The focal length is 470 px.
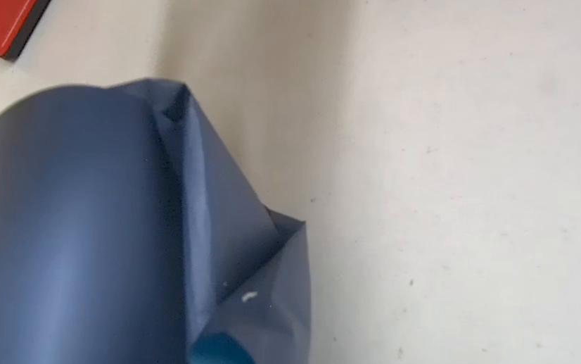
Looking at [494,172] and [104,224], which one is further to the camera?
[494,172]

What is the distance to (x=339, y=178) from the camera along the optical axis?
0.512 ft

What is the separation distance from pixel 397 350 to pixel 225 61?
129 millimetres

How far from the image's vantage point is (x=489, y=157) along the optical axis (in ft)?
0.446

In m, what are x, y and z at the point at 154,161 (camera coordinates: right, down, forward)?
(-0.030, -0.004, 0.103)

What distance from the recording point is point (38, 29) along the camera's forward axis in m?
0.287

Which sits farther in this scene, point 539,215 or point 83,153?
point 539,215

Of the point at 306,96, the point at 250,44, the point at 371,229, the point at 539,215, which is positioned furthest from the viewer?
the point at 250,44

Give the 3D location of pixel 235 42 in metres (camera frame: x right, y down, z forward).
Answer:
(-0.023, -0.053, 0.202)

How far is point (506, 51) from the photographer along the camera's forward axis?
0.474 feet

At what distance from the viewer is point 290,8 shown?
0.635ft

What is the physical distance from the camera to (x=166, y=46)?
22.3 centimetres

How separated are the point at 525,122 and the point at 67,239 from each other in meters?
0.121

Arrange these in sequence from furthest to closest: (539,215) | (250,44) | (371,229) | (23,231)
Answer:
1. (250,44)
2. (371,229)
3. (539,215)
4. (23,231)

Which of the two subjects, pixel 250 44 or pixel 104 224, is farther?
pixel 250 44

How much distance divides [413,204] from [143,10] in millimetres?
172

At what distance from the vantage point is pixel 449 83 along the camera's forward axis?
0.150 meters

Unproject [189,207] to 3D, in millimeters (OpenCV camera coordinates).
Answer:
(-22, 6, 102)

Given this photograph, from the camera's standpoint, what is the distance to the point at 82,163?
0.095 m

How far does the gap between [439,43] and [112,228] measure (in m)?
0.116

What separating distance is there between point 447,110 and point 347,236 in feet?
0.155

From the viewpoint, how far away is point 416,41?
16.0 centimetres

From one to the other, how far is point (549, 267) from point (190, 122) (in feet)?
0.314
